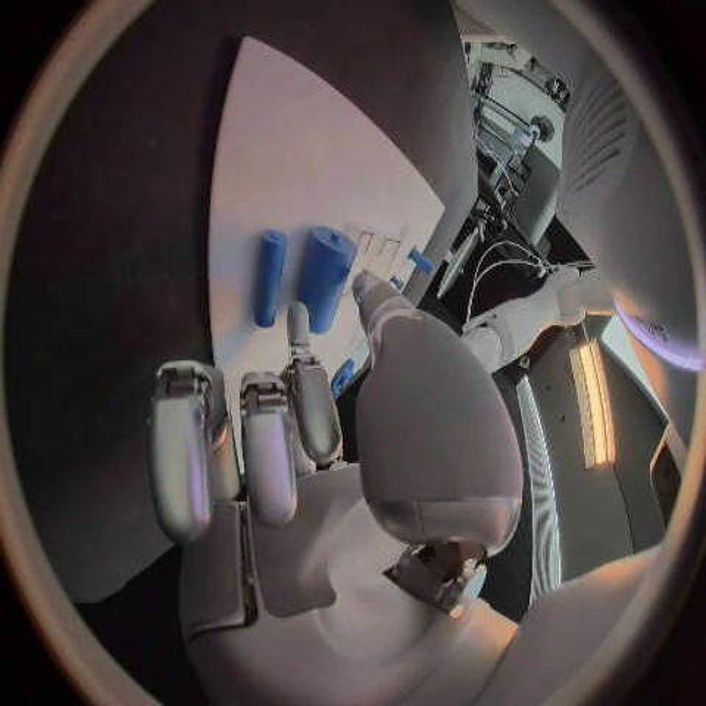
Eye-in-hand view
[request] What's the camera depth reading for the point at x=208, y=271 in centimeters?
[reply] 8.4
[request] Which object, the thick blue cylinder located at x=328, y=272 or the thinner blue cylinder located at x=268, y=275, has more distance to the camera?
[reply] thick blue cylinder
[request] distance from camera to the point at x=421, y=194 in centimeters?
[reply] 21.3
[request] What is the distance between the camera and the point at x=399, y=193 in centimeters?
[reply] 17.7
[request] In this picture, how far from the camera is the point at x=318, y=290 in centimeters?
[reply] 13.1
[request] How far back from the lens is the point at x=264, y=227 in centimeters?
[reply] 9.6
